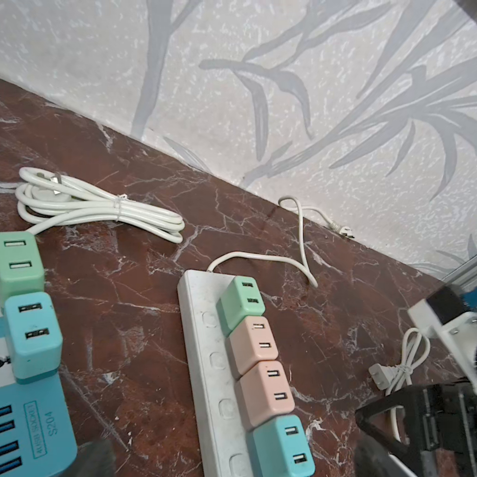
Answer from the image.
**If a scanner bar swept this photo starting at its right side, which would it pass over later, the teal adapter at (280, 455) or the plug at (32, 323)?**
the plug

**If the picture stays fixed, which way must the frame move to put the blue power strip in the centre, right or left?**
left

**If the wrist camera were aimed at the teal adapter, which way should it pan to aim at the blue power strip, left or right?**
left

**Which of the plug or the blue power strip would a wiper moving downward from the image's top border reach sooner?**
the plug

**Say the plug is blown rightward. Does it drift toward the edge or the middle of the image?**
the middle

